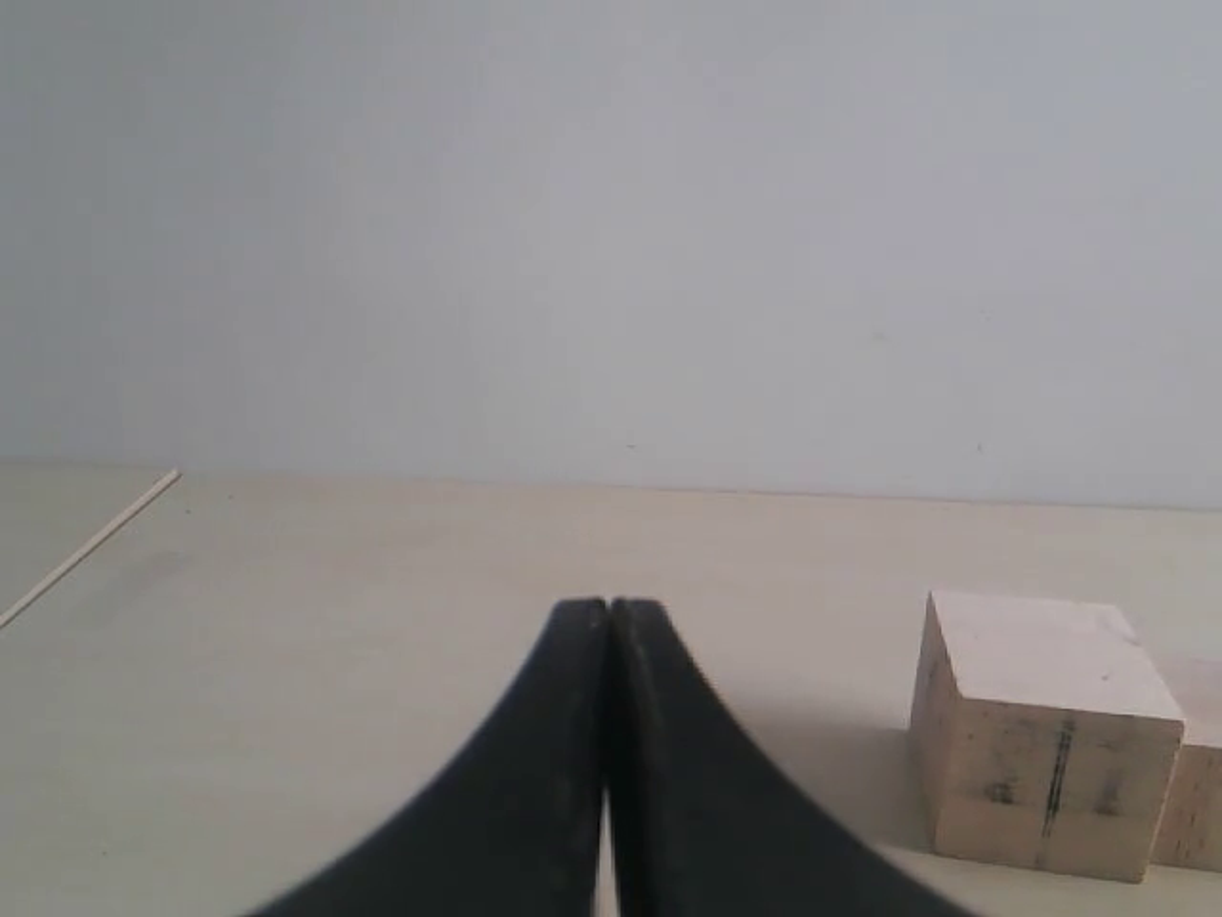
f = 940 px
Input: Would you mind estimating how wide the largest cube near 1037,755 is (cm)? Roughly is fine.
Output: It measures about 11 centimetres.
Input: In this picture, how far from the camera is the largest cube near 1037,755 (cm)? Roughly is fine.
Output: 36 centimetres.
